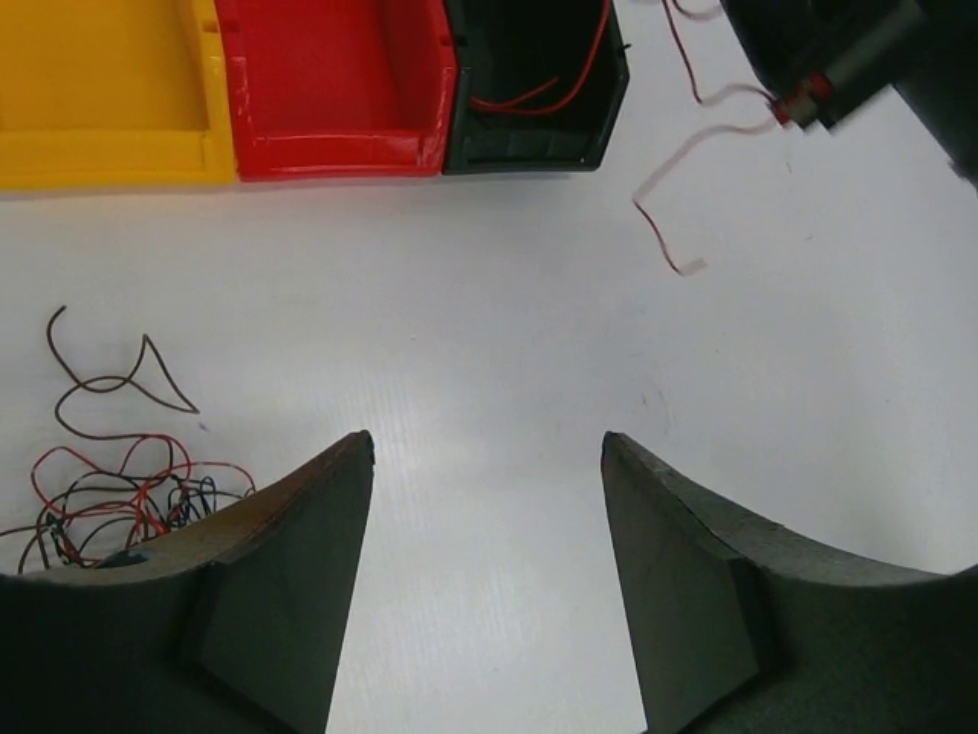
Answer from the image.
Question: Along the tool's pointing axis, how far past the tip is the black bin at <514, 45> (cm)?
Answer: 37.9

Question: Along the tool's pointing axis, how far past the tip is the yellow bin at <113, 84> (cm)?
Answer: 25.6

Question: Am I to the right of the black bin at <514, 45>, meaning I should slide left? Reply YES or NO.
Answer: NO.

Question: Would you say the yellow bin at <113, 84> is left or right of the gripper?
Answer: left

